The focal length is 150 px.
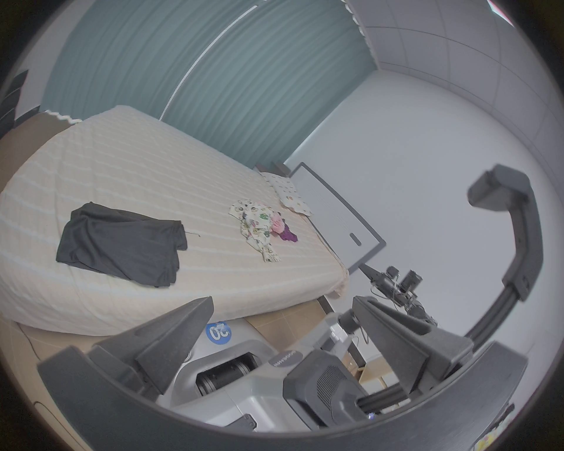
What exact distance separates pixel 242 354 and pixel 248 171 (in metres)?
1.559

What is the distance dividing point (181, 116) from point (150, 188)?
1.338 meters

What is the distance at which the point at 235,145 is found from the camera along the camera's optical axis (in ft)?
5.682

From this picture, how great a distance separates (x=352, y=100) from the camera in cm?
167.7

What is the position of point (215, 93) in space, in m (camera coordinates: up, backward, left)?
(1.351, -1.176, 0.674)

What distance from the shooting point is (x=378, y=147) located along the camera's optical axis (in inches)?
54.06

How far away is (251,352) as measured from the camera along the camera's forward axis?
1.547ft

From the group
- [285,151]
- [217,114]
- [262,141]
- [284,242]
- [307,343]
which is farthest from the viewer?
[285,151]

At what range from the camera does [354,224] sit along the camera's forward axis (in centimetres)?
138.6

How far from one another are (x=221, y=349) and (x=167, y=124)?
1591 mm

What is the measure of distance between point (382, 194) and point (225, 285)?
150.2cm

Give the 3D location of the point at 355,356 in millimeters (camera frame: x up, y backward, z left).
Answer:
(-1266, -1090, -720)

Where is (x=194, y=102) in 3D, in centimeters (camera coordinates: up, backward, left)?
(124.4, -114.6, 88.0)

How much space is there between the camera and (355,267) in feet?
4.236

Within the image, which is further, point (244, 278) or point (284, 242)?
point (284, 242)

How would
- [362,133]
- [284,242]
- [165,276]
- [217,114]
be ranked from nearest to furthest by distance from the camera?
[165,276], [284,242], [217,114], [362,133]

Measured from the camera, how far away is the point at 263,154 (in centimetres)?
200.3

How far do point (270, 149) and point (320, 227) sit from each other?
1280mm

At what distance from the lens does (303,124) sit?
1.885m

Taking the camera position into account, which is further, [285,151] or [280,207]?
[285,151]

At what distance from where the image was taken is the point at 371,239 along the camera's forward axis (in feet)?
4.125

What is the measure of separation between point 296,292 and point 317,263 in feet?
1.257

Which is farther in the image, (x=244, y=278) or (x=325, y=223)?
(x=325, y=223)
